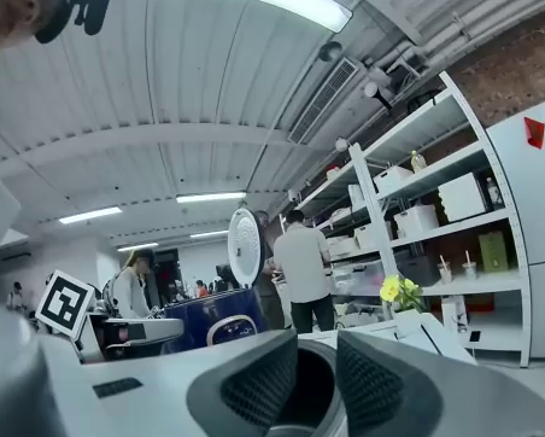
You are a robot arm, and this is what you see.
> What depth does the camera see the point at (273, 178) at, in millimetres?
3847
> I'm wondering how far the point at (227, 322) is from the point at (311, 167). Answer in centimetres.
318.3
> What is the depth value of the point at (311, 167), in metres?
3.233
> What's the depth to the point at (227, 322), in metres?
0.386
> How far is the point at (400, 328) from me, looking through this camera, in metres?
0.321
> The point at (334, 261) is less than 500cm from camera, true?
Yep
